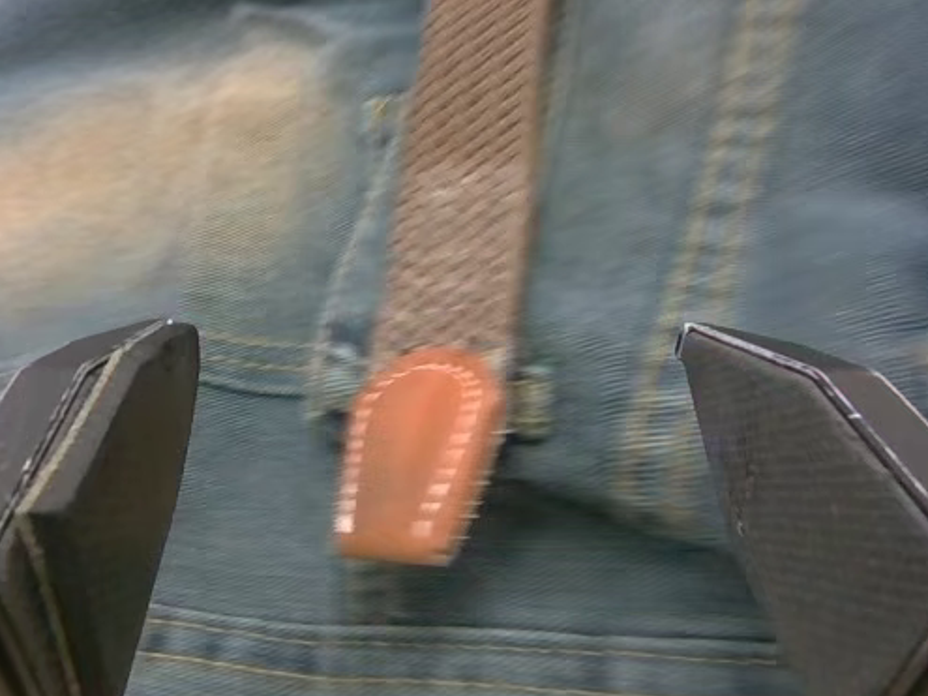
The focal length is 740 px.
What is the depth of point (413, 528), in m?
0.115
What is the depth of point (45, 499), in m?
0.061
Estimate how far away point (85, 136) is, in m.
0.223
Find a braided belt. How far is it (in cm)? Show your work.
Pixel: (464, 211)
Edge pixels: (394, 216), (530, 233)
Span in the image = sqrt((530 - 394)**2 + (233 - 216)**2) = 137 px
Physical span ~ 2.7 cm
Depth = focal length * physical span / span in the image = 740 * 2.7 / 137 = 14.6 cm
